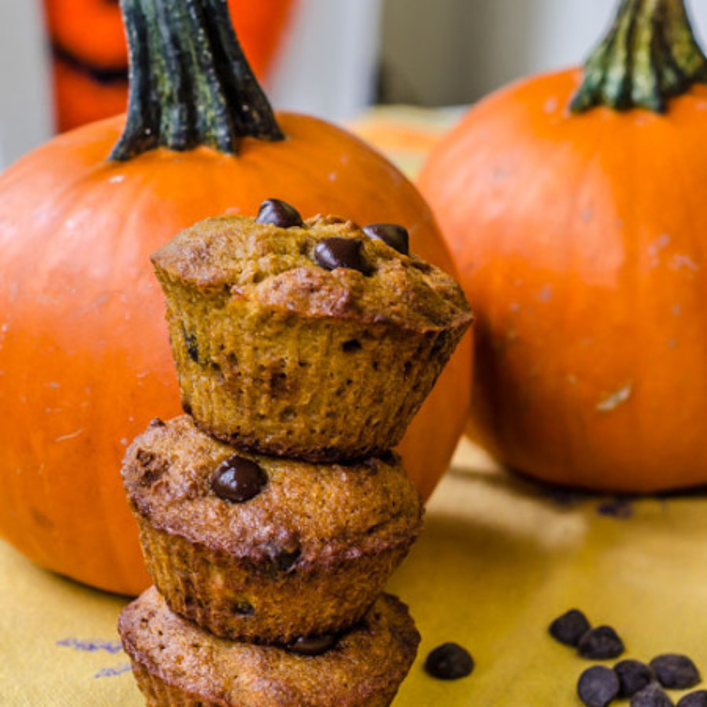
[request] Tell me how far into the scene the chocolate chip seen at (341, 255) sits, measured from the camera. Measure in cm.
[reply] 35.3 centimeters.
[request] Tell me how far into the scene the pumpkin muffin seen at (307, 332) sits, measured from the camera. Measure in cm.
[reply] 34.6 centimeters.
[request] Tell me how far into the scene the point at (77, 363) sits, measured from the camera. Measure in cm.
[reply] 44.0 centimeters.
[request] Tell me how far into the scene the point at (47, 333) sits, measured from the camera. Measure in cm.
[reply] 44.3 centimeters.
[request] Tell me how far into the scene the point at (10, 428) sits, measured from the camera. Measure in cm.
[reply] 45.1 centimeters.
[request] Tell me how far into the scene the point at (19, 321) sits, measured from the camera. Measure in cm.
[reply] 44.7 centimeters.
